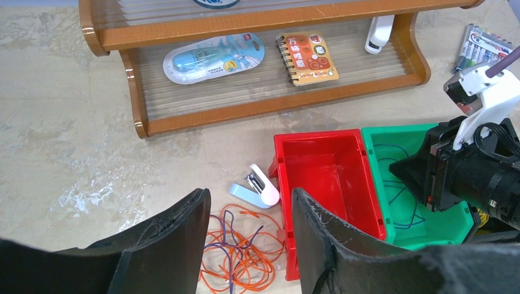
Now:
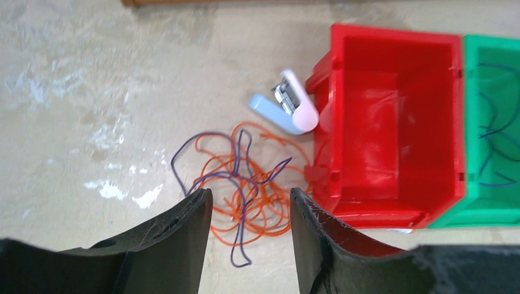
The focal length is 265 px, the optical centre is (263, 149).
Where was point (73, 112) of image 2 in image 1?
[105, 214]
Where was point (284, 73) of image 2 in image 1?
[251, 166]
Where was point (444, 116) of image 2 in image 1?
[362, 181]
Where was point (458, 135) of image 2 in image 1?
[372, 192]
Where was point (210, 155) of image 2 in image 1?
hidden
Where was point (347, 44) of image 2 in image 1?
[285, 145]
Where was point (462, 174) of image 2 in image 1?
[380, 219]
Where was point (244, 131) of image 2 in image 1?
[227, 211]
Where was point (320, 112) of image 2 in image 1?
[279, 190]
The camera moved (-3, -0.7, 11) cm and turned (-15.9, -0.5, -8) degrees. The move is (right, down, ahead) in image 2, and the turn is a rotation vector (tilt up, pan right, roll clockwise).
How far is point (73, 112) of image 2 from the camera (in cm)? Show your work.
Match in image 1: (105, 214)
Lens distortion: small
With the camera's turn undone = (105, 214) rotated by (15.9, 0.5, 8) degrees = (109, 118)
Shift in x = 109 - 73 = 36 px
Pixels from centre = 109 - 263 = -154 px
Depth = (focal length * move right - pixels from centre * move ahead) / shift = (265 * (-3) - (-154) * 11) / 36 = (-795 - (-1694)) / 36 = 899 / 36 = 25.0 cm
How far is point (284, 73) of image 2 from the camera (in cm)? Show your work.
Match in image 1: (251, 166)
Lens distortion: small
With the camera's turn undone = (251, 166) rotated by (15.9, 0.5, 8) degrees = (256, 90)
Shift in x = 256 - 284 = -28 px
Pixels from centre = 256 - 263 = -7 px
Depth = (focal length * move right - pixels from centre * move ahead) / shift = (265 * (-3) - (-7) * 11) / (-28) = (-795 - (-77)) / (-28) = -718 / (-28) = 25.6 cm
